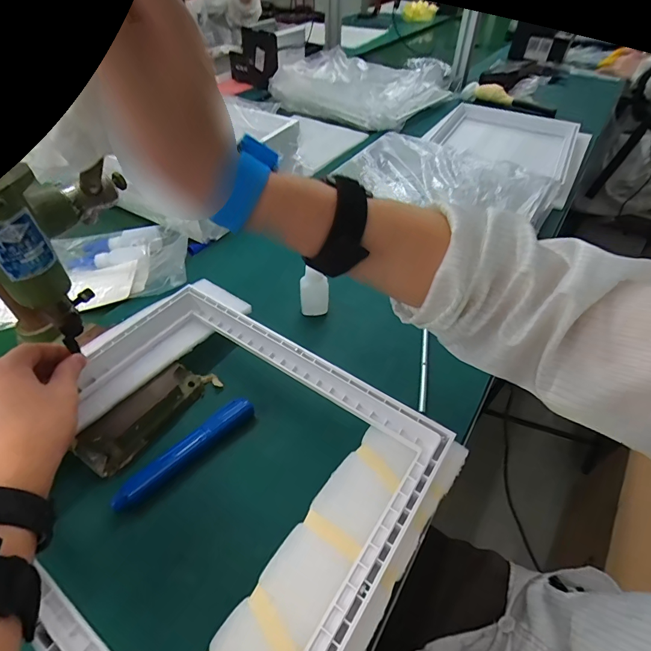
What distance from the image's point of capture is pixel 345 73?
3.163ft

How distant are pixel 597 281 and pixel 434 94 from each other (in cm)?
78.6

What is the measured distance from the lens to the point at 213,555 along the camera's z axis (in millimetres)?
321

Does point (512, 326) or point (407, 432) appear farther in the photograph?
point (407, 432)

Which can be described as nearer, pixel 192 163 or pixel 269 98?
pixel 192 163

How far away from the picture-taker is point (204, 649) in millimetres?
259

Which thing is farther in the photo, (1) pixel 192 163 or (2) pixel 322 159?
(2) pixel 322 159

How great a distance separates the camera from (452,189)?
646 mm

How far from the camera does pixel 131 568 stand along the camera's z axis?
30.8cm

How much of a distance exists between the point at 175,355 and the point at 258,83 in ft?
2.941

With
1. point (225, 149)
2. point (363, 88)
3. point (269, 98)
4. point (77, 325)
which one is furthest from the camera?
point (269, 98)

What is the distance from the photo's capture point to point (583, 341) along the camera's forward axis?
0.831ft

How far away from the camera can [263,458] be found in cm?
38.7

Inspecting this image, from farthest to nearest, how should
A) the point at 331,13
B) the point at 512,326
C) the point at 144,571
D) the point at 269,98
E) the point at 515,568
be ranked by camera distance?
the point at 331,13
the point at 269,98
the point at 515,568
the point at 144,571
the point at 512,326

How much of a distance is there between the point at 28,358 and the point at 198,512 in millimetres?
189

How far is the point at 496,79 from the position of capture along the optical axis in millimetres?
855

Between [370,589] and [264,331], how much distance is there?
240 millimetres

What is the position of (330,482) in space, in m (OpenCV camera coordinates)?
(0.004, 0.130, 0.328)

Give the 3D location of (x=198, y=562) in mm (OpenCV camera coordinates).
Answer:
(-101, 189, 315)

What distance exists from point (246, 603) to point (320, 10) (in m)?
1.360

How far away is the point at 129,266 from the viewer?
0.551 metres

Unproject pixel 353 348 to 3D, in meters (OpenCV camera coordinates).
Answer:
(0.035, 0.028, 0.498)

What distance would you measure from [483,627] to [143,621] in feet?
1.262
